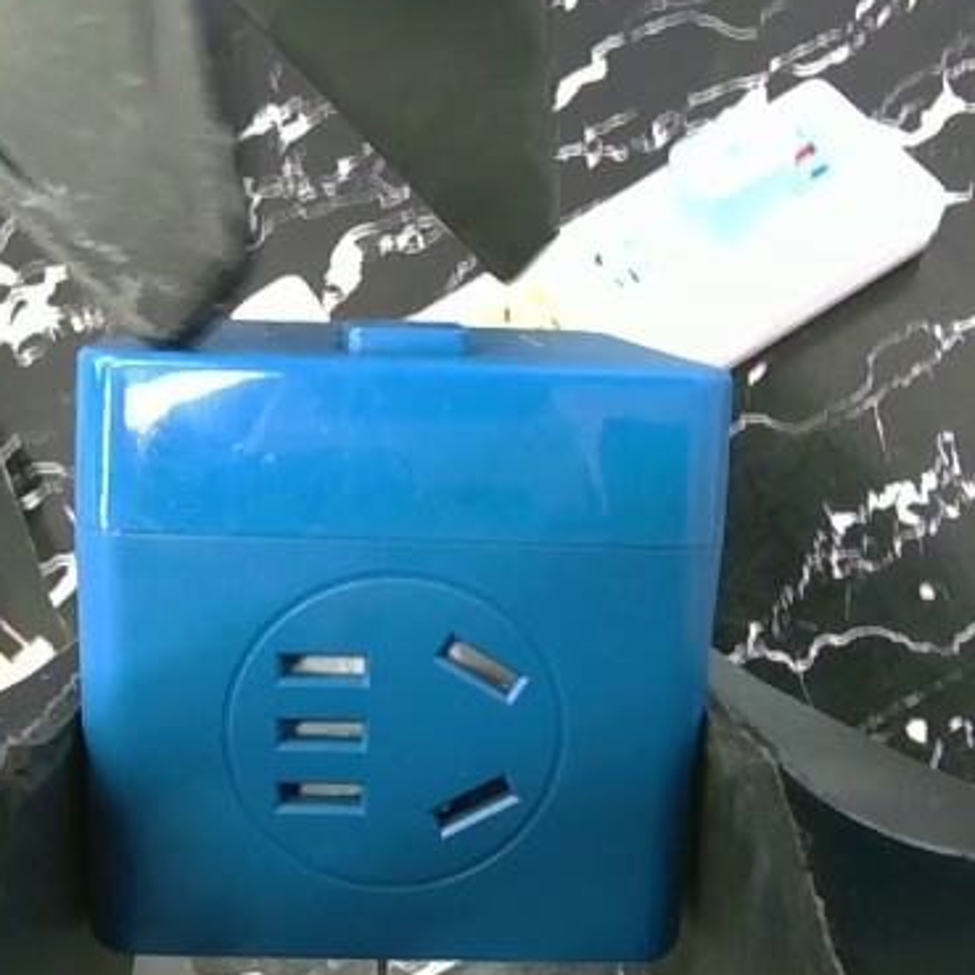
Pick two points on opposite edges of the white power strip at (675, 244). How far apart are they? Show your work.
Real span ~ 8.3 cm
Endpoints: (637, 182), (745, 358)
Apparent span = sqrt((745 - 637)**2 + (358 - 182)**2) = 206 px
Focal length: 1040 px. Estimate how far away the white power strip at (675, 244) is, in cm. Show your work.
Depth = focal length * real span / apparent span = 1040 * 8.3 / 206 = 41.9 cm
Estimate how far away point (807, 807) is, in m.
0.076
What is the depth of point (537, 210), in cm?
16.5
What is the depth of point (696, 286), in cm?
39.0
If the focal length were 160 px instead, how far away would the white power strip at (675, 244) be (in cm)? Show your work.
Depth = focal length * real span / apparent span = 160 * 8.3 / 206 = 6.4 cm
